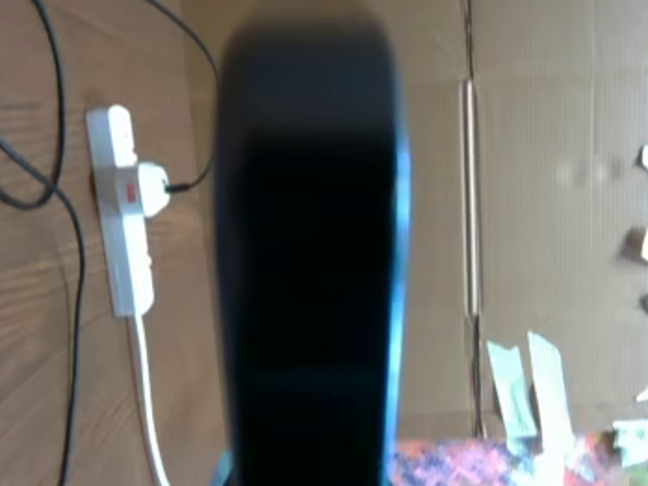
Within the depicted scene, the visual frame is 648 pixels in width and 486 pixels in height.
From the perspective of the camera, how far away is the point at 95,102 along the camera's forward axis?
0.583 m

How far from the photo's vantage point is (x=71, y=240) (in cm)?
51.5

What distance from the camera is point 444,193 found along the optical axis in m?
0.977

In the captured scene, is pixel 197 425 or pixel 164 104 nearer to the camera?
pixel 164 104

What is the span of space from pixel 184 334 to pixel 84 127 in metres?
0.360

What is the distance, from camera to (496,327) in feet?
3.313

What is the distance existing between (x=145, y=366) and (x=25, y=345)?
0.233 metres

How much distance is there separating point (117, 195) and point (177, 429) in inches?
13.87

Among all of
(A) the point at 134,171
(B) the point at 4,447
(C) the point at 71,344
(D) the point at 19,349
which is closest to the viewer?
(B) the point at 4,447

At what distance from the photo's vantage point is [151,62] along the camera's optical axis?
0.761 meters

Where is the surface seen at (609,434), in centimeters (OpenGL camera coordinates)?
(49.3, -33.2, -103.5)

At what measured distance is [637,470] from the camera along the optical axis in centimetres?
104.4

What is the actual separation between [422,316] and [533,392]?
0.235 meters

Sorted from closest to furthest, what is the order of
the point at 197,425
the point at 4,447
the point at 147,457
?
1. the point at 4,447
2. the point at 147,457
3. the point at 197,425

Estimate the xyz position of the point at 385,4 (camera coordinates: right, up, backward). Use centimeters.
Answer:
(9.5, 37.0, -94.0)

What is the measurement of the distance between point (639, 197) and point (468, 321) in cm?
33.7

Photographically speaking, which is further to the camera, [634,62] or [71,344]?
[634,62]

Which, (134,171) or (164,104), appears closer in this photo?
(134,171)

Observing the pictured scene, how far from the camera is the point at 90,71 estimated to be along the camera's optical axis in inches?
22.79

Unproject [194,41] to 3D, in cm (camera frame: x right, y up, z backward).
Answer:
(-20.6, 31.9, -95.8)

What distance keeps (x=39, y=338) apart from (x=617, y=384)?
92.7 centimetres

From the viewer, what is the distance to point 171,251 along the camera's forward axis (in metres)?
0.796

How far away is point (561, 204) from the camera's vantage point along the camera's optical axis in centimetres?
97.4
